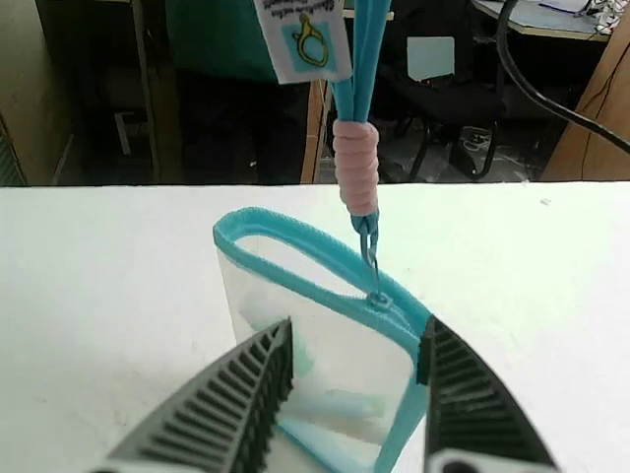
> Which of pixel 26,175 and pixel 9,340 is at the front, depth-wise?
Pixel 9,340
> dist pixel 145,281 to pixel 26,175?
Around 34.2 in
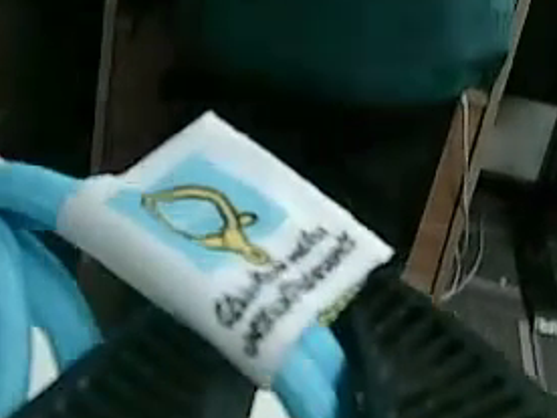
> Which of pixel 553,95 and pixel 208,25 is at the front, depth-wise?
Pixel 208,25
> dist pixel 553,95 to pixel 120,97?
Around 41.5 in
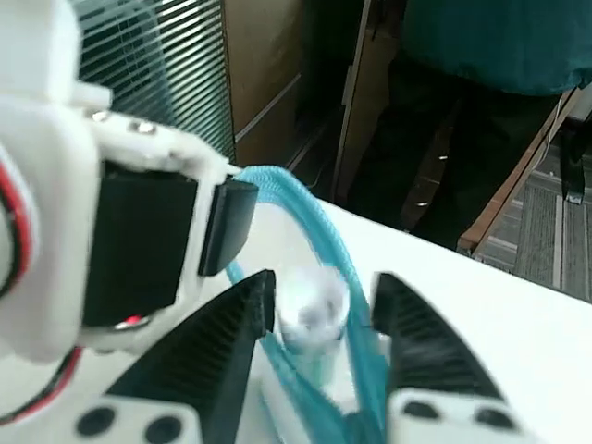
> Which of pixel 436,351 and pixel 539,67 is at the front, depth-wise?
Pixel 436,351
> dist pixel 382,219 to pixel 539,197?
Around 39.3 in
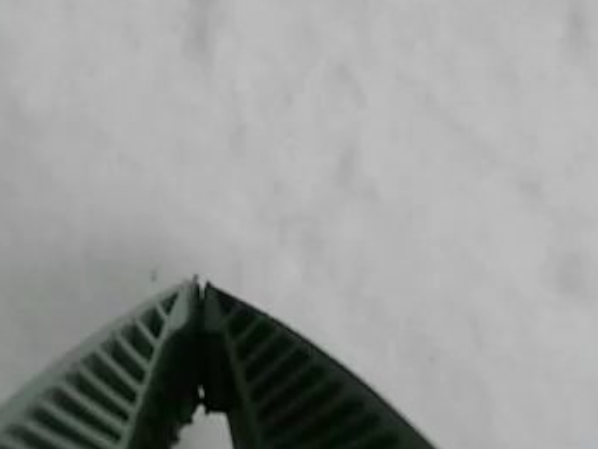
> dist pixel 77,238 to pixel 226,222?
Around 1.0 in
